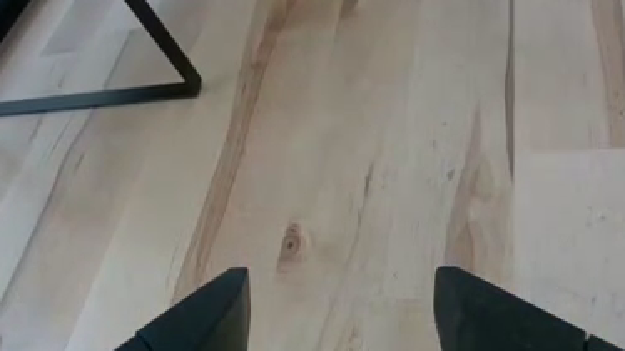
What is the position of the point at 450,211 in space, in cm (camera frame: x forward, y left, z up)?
(20.5, -5.2, -1.4)

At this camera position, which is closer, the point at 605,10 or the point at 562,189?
the point at 562,189

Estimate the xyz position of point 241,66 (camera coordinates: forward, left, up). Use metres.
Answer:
(0.293, 0.039, 0.059)

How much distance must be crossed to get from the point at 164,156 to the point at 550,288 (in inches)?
7.29

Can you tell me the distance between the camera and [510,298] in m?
0.091

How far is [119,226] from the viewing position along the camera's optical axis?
25.3 cm

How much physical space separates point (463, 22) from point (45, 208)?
229mm

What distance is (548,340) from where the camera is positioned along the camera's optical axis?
0.074 meters

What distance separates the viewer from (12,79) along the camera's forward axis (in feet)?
1.196

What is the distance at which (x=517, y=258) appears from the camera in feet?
0.610

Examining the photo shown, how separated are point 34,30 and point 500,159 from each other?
34.9 cm

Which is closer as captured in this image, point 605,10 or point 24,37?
point 605,10

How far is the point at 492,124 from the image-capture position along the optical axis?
0.221m

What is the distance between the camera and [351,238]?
0.692 ft

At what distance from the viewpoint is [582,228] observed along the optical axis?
18.5 centimetres

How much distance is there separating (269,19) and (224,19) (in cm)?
3.2

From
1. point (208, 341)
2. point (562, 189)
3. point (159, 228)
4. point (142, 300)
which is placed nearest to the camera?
point (208, 341)

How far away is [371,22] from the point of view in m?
0.281

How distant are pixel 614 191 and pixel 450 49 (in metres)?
0.099

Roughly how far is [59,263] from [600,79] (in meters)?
0.250

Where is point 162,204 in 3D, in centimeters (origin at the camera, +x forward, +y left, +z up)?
(25.2, 7.1, -1.4)

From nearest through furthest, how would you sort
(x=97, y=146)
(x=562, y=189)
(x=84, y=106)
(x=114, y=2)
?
1. (x=562, y=189)
2. (x=97, y=146)
3. (x=84, y=106)
4. (x=114, y=2)

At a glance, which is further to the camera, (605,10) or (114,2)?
(114,2)
